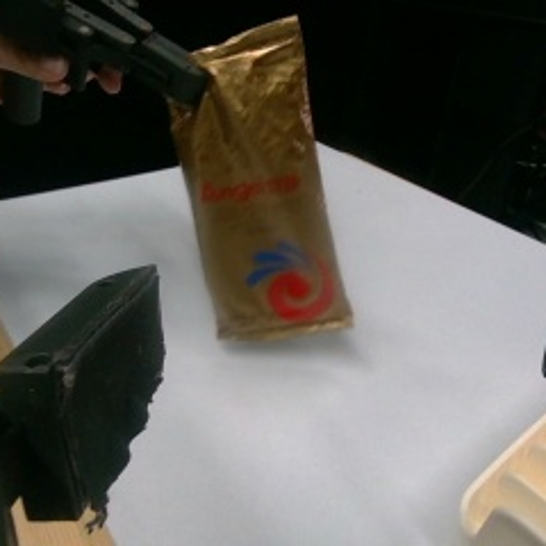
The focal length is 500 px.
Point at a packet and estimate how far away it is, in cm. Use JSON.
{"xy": [242, 135], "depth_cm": 28.9}
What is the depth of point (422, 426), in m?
0.317
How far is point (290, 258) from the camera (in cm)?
31.7
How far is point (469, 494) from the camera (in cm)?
21.8
